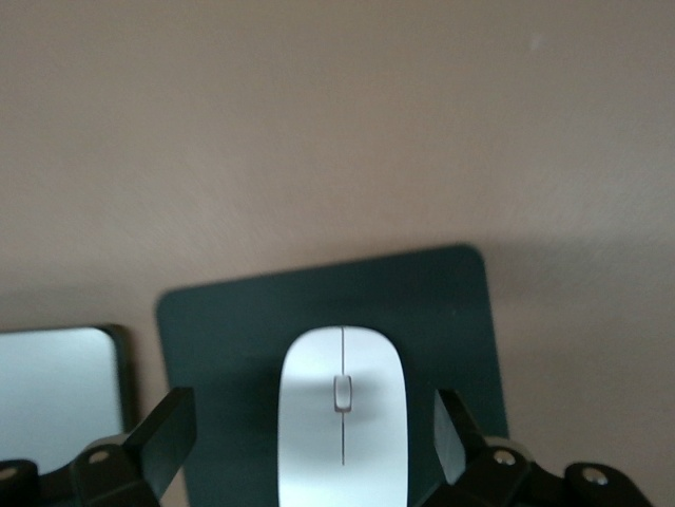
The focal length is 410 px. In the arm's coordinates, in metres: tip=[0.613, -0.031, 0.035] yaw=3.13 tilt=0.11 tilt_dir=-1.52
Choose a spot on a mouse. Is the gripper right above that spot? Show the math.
Mouse: pixel (343, 414)
Where the gripper would land: (318, 398)
Error right in the picture ≈ 0.011 m
Error up in the picture ≈ -0.007 m
Picture right, in the arm's axes = (cos(yaw), sin(yaw)) = (cos(3.13), sin(3.13)) = (-1.000, 0.012)
Picture up, in the arm's axes = (-sin(yaw), cos(yaw)) = (-0.012, -1.000)
Move = error right × picture right + error up × picture up = 0.011 × (-1.000, 0.012) + (-0.007) × (-0.012, -1.000) = (-0.011, 0.007) m
Goal = tip + move = (0.613, -0.031) + (-0.011, 0.007) = (0.602, -0.024) m
Length of the move = √((-0.011)² + 0.007²) = 0.013 m
Lined up (within 0.02 m)? 0.013 < 0.02, so yes
